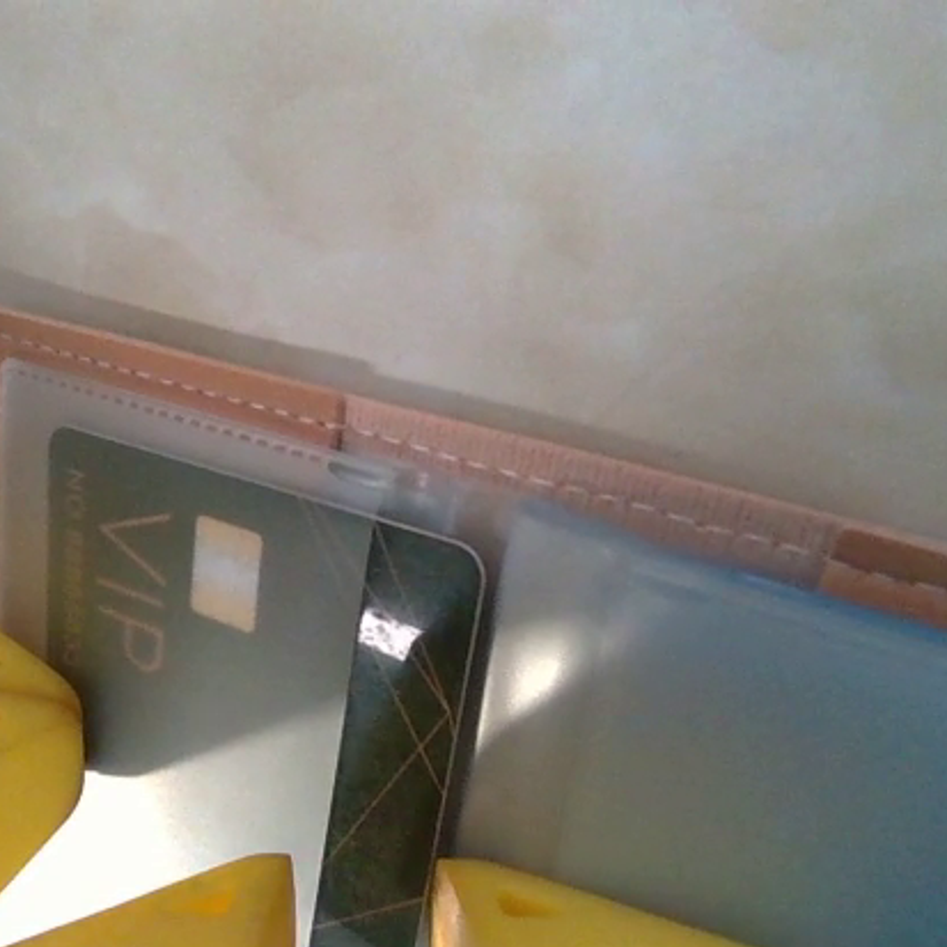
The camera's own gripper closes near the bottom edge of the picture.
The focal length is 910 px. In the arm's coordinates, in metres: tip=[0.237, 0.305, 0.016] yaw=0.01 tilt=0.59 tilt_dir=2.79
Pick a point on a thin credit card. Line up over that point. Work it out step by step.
Thin credit card: pixel (264, 643)
Spot straight below the gripper: (380, 900)
Error right in the image ≈ -0.016 m
Error up in the image ≈ 0.025 m
Image right, in the arm's axes = (cos(yaw), sin(yaw)) = (cos(0.01), sin(0.01)) = (1.000, 0.010)
Image up, in the arm's axes = (-sin(yaw), cos(yaw)) = (-0.010, 1.000)
Move = error right × image right + error up × image up = -0.016 × (1.000, 0.010) + 0.025 × (-0.010, 1.000) = (-0.016, 0.025) m
Goal = tip + move = (0.237, 0.305) + (-0.016, 0.025) = (0.221, 0.330) m
Distance to move = √((-0.016)² + 0.025²) = 0.030 m
Lined up before moving (within 0.02 m)? 0.030 ≥ 0.02, so no
